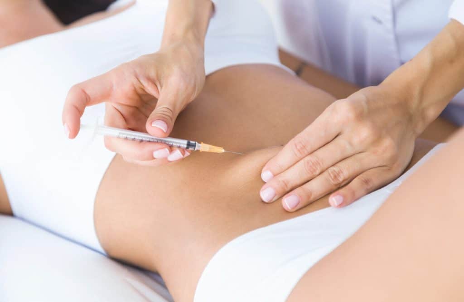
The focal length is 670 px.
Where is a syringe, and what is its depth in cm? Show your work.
Position in the image: (154, 139)
Edge pixels: (80, 127), (242, 153)
Size in the image = √((242 - 80)² + (153 - 127)²) = 164 px
Physical size ≈ 11.5 cm
Distance from the camera = focal length × physical size / size in the image = 670 × 11.5 / 164 = 47.0 cm
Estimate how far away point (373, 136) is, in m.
0.482
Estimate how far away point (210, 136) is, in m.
0.528
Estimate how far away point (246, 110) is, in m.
0.553
